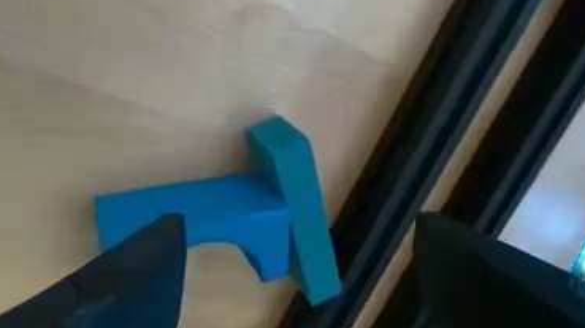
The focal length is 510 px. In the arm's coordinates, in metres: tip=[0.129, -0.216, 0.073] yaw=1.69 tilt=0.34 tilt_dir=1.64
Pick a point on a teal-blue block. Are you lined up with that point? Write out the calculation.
Teal-blue block: pixel (276, 141)
Spot straight below the gripper: (200, 126)
Error right in the image ≈ 0.024 m
Error up in the image ≈ -0.004 m
Image right, in the arm's axes = (cos(yaw), sin(yaw)) = (cos(1.69), sin(1.69)) = (-0.119, 0.993)
Image up, in the arm's axes = (-sin(yaw), cos(yaw)) = (-0.993, -0.119)
Move = error right * image right + error up * image up = 0.024 * (-0.119, 0.993) + (-0.004) * (-0.993, -0.119) = (0.001, 0.024) m
Target = tip + move = (0.129, -0.216) + (0.001, 0.024) = (0.130, -0.192) m
Distance to move = sqrt(0.001^2 + 0.024^2) = 0.024 m
Lined up (within 0.02 m)? 0.024 >= 0.02, so no
